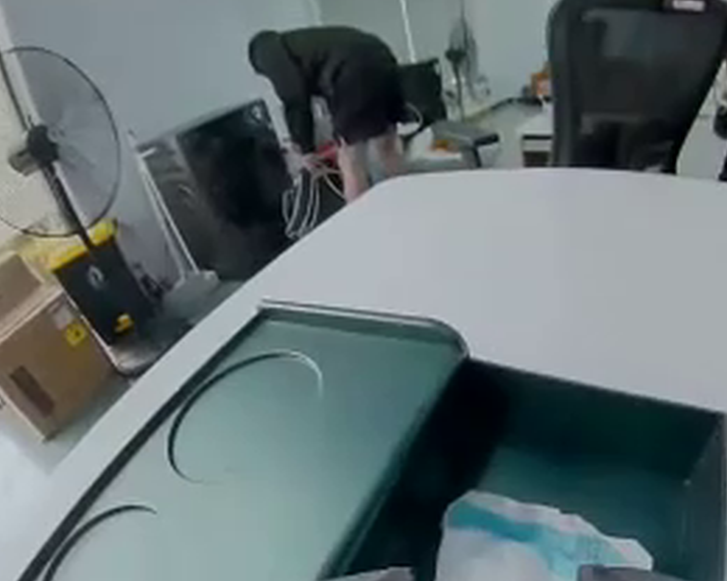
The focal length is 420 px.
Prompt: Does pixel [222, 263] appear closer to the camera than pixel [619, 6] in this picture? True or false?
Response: false

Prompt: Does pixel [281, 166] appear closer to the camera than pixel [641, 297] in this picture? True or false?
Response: false

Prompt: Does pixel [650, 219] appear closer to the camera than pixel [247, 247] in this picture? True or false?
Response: true

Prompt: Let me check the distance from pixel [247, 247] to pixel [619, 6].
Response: 88.8 in

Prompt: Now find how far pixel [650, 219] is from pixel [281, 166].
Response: 97.5 in

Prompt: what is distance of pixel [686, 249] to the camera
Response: 13.0 in

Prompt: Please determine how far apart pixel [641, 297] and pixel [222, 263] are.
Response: 98.6 in

